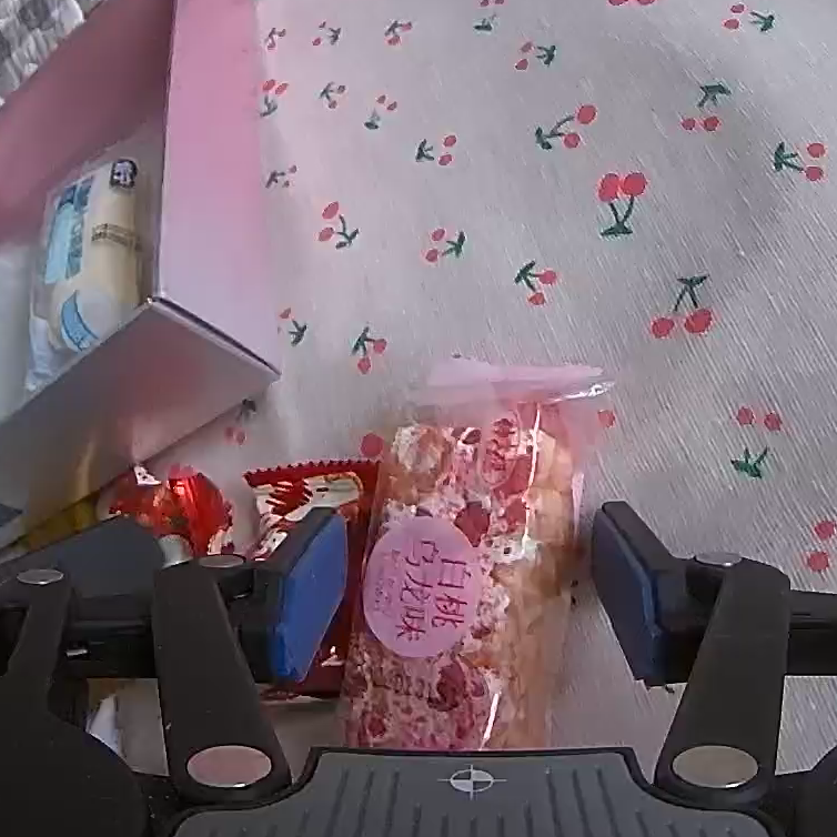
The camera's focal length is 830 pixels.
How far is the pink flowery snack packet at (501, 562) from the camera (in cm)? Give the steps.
True size ≈ 4.0 cm
Endpoints: (370, 539), (575, 575)
Size in the image = √((575 - 370)² + (575 - 539)²) = 208 px
Depth = focal length · true size / size in the image = 830 · 4.0 / 208 = 16.0 cm
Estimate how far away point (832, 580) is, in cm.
13.8
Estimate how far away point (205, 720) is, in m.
0.063
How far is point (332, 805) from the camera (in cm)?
5.3
